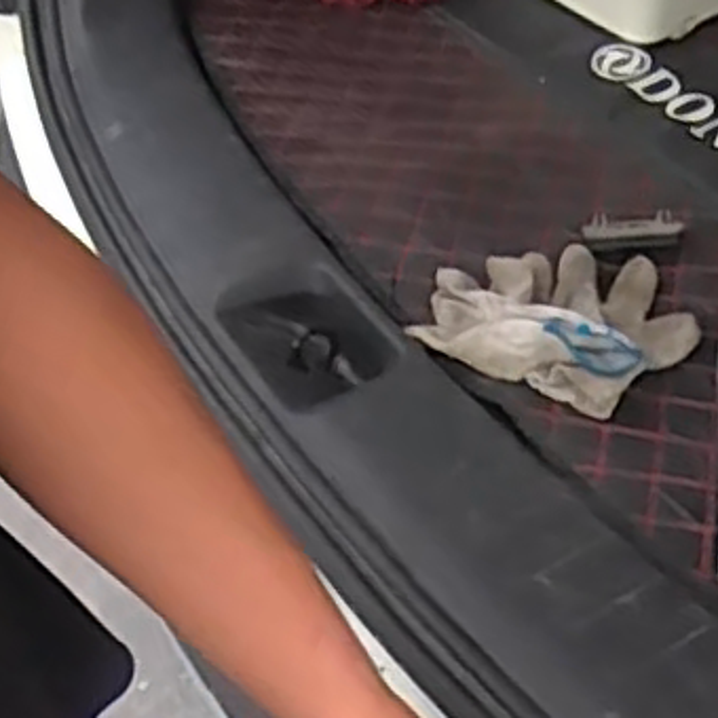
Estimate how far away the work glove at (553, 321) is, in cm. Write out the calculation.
Opposite edges: (439, 268), (679, 363)
Physical span ≈ 18.2 cm
Span in pixels = √((679 − 439)² + (363 − 268)²) = 258 px
Focal length ≈ 1240 px
Distance from the camera = focal length × physical span / span in pixels = 1240 × 18.2 / 258 = 87.5 cm
